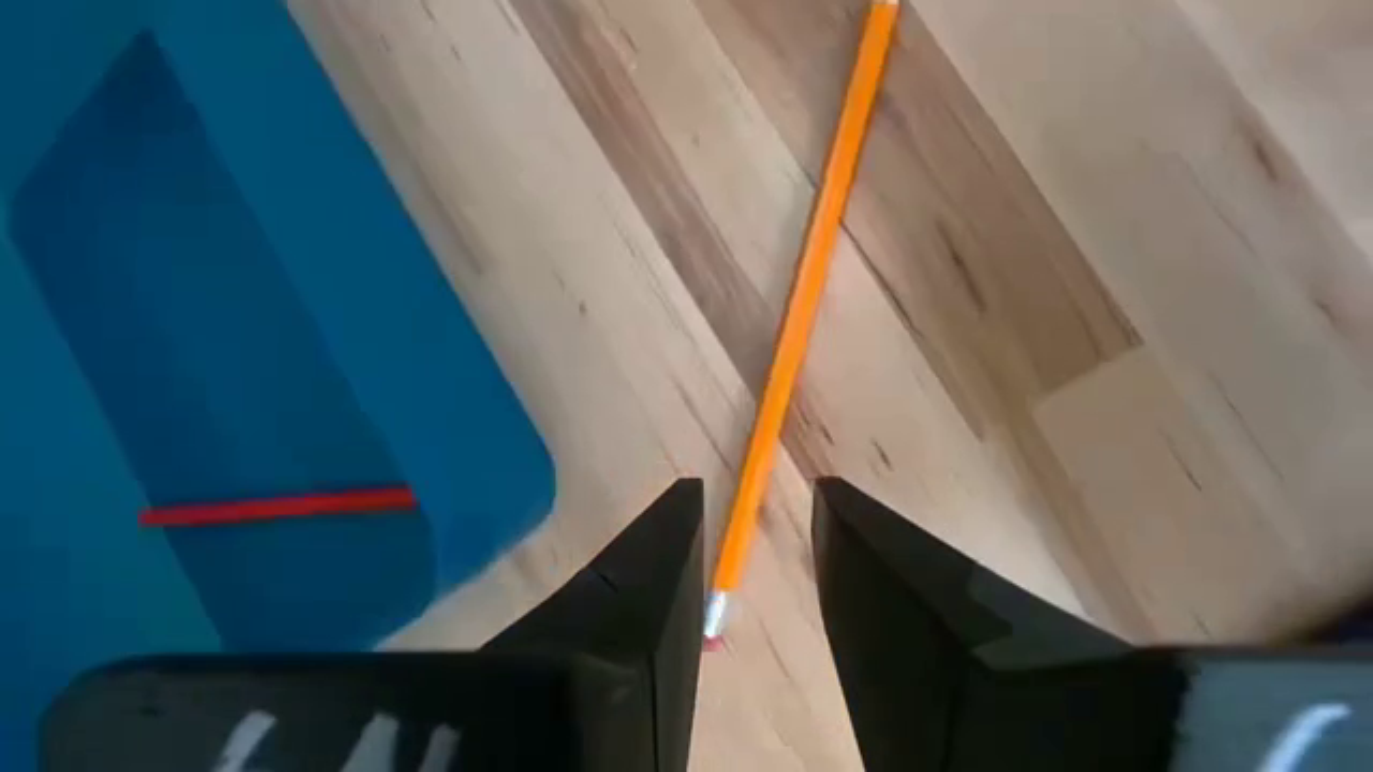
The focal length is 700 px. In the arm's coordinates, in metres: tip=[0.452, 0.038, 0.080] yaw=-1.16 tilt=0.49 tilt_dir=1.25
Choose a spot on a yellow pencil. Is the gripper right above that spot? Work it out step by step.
Yellow pencil: at (822, 234)
Going straight down, the gripper lands at: (852, 444)
Gap right in the picture ≈ -0.007 m
Gap up in the picture ≈ 0.056 m
Picture right, in the arm's axes = (cos(yaw), sin(yaw)) = (cos(-1.16), sin(-1.16)) = (0.399, -0.917)
Picture up, in the arm's axes = (-sin(yaw), cos(yaw)) = (0.917, 0.399)
Move = gap right * picture right + gap up * picture up = -0.007 * (0.399, -0.917) + 0.056 * (0.917, 0.399) = (0.049, 0.029) m
Goal = tip + move = (0.452, 0.038) + (0.049, 0.029) = (0.501, 0.067) m
Length of the move = sqrt(0.049^2 + 0.029^2) = 0.057 m
Lined up (within 0.02 m)? 0.057 >= 0.02, so no
